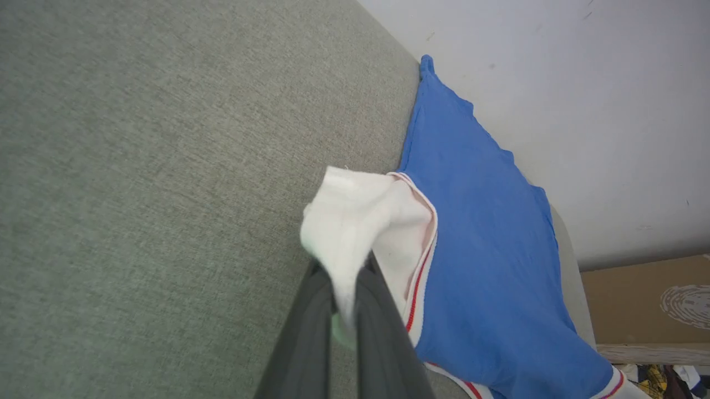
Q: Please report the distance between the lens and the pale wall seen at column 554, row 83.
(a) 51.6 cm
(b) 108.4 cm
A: a
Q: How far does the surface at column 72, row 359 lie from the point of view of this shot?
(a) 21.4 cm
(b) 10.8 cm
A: b
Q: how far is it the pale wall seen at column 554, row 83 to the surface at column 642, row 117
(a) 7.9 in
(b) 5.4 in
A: a
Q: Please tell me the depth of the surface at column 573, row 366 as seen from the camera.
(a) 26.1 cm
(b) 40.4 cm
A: a
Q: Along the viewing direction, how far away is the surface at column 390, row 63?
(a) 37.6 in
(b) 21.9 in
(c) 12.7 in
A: c
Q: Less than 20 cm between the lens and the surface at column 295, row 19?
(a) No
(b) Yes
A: a
